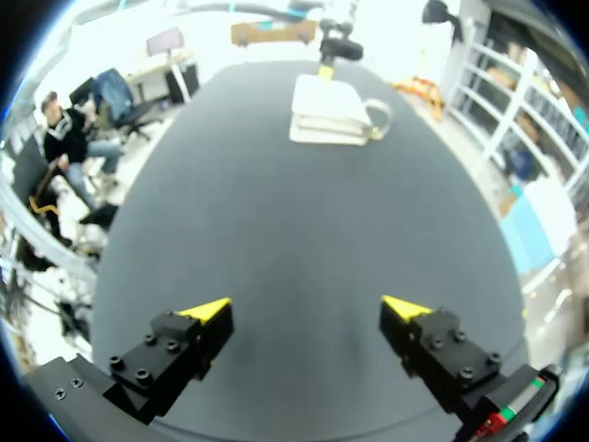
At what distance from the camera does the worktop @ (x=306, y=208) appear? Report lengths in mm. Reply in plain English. Relative to the camera, the worktop @ (x=306, y=208) sits at a depth of 255 mm.
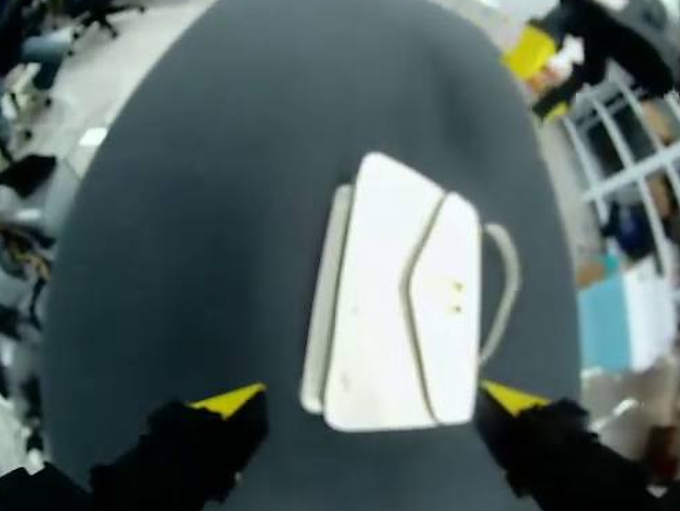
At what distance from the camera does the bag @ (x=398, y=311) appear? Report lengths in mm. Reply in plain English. Relative to the camera, the bag @ (x=398, y=311) sits at a depth of 192 mm.
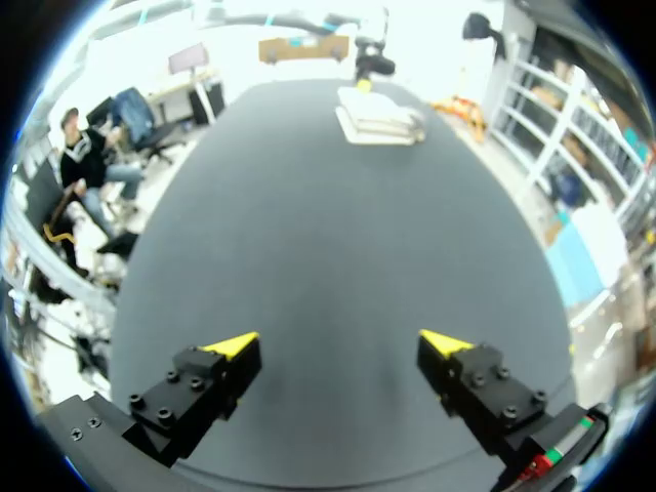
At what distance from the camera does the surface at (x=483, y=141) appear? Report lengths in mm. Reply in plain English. Relative to the camera, the surface at (x=483, y=141) sits at a depth of 2267 mm.
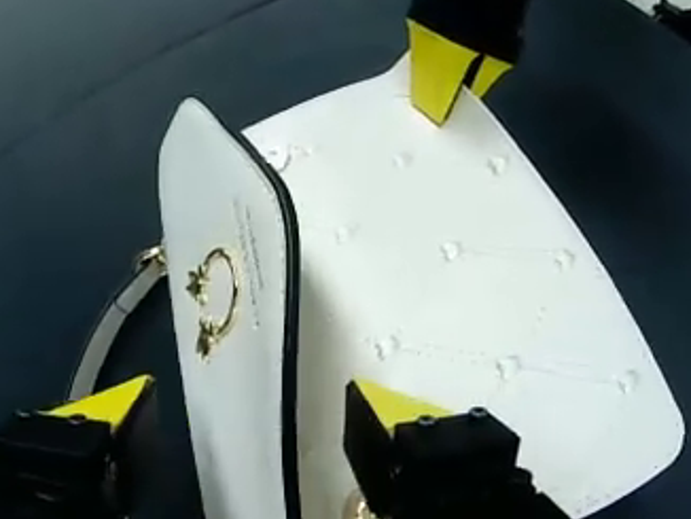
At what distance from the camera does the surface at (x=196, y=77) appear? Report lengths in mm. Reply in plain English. Relative to the camera, the surface at (x=196, y=77) sits at a depth of 309 mm.
